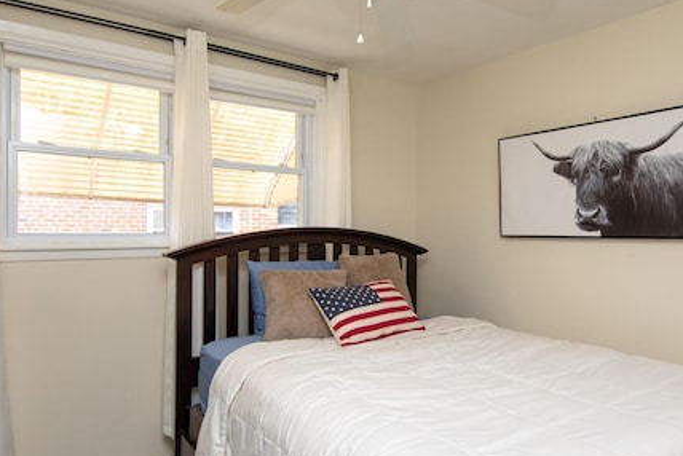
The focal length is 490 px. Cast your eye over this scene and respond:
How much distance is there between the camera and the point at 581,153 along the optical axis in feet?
8.56

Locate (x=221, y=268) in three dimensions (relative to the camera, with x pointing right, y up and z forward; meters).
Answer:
(-0.69, -0.24, 2.89)

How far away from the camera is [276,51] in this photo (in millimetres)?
3120

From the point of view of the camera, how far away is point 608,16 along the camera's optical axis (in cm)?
246

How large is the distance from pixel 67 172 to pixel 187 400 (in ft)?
4.29

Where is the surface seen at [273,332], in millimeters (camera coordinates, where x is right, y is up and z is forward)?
(-320, -509, 2379)

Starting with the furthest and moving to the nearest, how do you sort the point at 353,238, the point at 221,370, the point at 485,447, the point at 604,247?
1. the point at 353,238
2. the point at 604,247
3. the point at 221,370
4. the point at 485,447

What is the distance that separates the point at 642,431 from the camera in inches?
49.3

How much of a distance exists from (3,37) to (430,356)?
239 cm

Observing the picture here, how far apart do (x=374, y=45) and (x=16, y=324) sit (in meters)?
2.38

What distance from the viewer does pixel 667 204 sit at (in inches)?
88.2

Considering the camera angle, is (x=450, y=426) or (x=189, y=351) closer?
(x=450, y=426)

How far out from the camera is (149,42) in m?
2.72

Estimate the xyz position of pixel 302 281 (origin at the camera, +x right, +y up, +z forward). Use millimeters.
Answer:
(-196, -283, 2565)

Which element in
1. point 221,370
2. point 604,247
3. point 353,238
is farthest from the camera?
point 353,238

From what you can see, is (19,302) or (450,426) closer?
(450,426)

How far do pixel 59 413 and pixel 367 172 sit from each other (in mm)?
2304

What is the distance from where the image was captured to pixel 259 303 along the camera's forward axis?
261 centimetres

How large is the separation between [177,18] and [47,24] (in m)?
0.59

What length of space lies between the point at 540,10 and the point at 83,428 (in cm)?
311

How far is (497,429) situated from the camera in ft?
4.24

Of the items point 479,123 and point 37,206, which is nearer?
point 37,206

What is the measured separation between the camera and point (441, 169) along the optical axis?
357 centimetres
